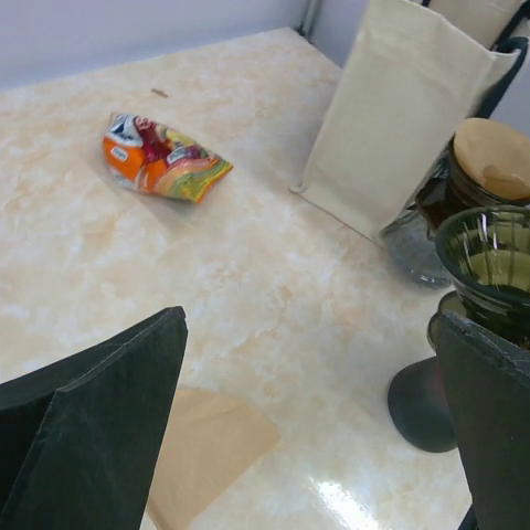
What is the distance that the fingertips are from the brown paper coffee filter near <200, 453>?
258 millimetres from the fingertips.
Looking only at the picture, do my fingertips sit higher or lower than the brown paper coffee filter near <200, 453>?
In the picture, the fingertips appear higher than the brown paper coffee filter near <200, 453>.
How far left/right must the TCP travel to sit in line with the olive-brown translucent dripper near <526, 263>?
Probably 148 millimetres right.
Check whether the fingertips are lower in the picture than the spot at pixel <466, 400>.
No.
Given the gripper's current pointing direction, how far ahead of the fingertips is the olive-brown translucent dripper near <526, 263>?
About 109 millimetres.
